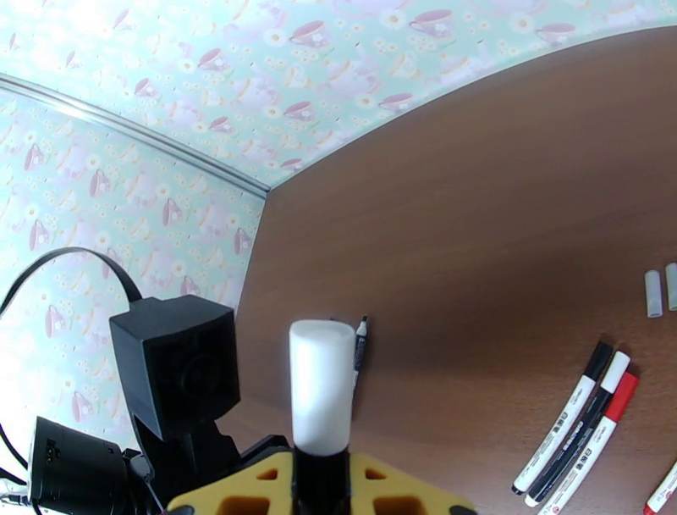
<question>If the black cap at (602, 352) were nudged slightly to the right in the image, would the gap between it and the white cap at (321, 344) in the photo shrink?
(a) yes
(b) no</question>
<answer>b</answer>
<question>With one ping from a sonar on the camera, would it pick up the echo off the white cap at (321, 344) after the one off the black cap at (602, 352)?
(a) yes
(b) no</question>
<answer>b</answer>
<question>Would the centre of the photo get closer to the black cap at (602, 352) if the black cap at (602, 352) were nudged slightly rightward?
(a) no
(b) yes</question>
<answer>a</answer>
<question>If someone wrongly assumed the black cap at (602, 352) and the white cap at (321, 344) were equally far from the camera, would they overestimate or underestimate how big the black cap at (602, 352) is compared with the white cap at (321, 344)?
(a) underestimate
(b) overestimate</question>
<answer>a</answer>
